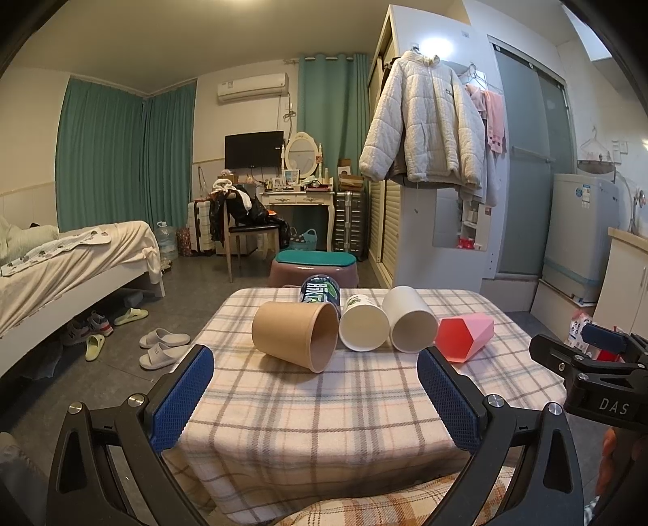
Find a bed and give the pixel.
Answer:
(61, 267)

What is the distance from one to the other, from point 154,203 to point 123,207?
1.706ft

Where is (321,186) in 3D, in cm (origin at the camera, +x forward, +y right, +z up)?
(237.3, 6.6, 90.2)

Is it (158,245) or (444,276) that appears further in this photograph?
(158,245)

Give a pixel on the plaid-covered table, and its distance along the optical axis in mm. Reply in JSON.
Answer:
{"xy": [324, 405], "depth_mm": 247}

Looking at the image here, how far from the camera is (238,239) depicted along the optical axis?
7.635ft

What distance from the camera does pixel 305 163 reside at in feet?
8.43

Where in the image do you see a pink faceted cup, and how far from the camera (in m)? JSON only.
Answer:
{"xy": [466, 336], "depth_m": 0.274}

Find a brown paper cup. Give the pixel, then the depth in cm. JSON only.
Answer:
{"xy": [296, 336], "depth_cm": 27.2}

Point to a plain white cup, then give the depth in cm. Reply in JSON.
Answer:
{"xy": [409, 324], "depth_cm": 31.8}

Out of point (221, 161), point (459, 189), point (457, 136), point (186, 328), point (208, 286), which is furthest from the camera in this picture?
point (221, 161)

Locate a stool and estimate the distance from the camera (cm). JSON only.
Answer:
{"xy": [314, 265], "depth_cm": 88.3}

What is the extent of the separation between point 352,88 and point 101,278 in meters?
3.00

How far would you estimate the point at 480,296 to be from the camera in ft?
1.64

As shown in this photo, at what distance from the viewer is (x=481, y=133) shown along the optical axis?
895mm

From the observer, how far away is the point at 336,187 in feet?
8.51

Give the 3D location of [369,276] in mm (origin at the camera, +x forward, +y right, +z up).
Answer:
(2125, 478, 2)

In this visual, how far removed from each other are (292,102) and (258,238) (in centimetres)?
170.7

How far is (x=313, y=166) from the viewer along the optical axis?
2.57 m

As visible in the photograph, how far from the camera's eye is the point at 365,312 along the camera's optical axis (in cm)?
32.9

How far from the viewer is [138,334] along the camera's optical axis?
1.17 meters

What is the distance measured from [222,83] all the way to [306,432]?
11.205 ft

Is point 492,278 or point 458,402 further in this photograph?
point 492,278
